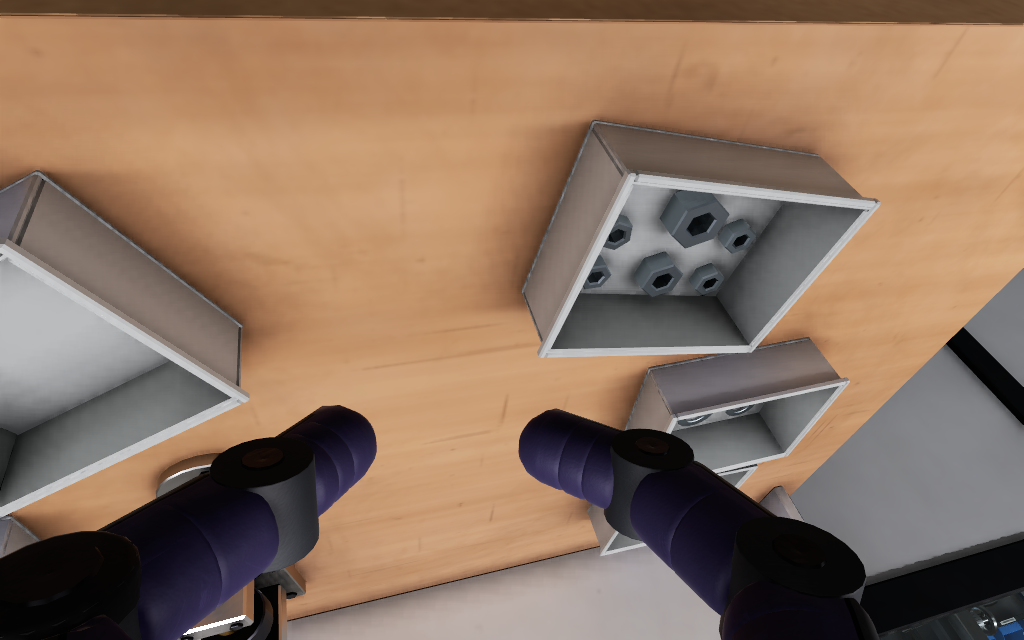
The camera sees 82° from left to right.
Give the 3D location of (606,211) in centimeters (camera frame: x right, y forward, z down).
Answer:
(4.2, 26.4, -4.9)

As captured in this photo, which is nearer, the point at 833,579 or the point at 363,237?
the point at 833,579

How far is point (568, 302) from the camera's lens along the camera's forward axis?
300 mm

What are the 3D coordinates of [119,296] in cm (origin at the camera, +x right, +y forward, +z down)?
(-16.1, 24.3, -1.0)

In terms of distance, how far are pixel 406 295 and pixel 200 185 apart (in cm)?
12.0

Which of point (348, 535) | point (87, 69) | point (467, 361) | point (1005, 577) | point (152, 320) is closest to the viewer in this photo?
point (87, 69)

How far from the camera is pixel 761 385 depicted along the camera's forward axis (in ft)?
1.517

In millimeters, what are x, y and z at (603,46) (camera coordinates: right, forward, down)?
(40, 257, -119)

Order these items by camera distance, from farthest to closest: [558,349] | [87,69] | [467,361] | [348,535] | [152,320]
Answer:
1. [348,535]
2. [467,361]
3. [558,349]
4. [152,320]
5. [87,69]

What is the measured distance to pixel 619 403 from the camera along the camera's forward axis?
501 millimetres

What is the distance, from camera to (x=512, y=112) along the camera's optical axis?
0.269 m

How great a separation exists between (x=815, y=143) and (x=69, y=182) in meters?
0.366

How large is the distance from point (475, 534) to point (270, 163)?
0.484 metres

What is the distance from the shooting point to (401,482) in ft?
1.648

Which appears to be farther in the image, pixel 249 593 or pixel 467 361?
pixel 249 593

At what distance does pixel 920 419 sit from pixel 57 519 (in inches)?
49.67

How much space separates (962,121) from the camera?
1.158ft

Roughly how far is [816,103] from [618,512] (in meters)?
0.286

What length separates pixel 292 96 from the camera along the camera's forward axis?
0.779 ft

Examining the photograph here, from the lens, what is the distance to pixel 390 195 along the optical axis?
28.5 centimetres

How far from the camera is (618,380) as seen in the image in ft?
1.548

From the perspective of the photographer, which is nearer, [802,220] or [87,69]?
[87,69]

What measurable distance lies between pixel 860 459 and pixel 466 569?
0.720 m
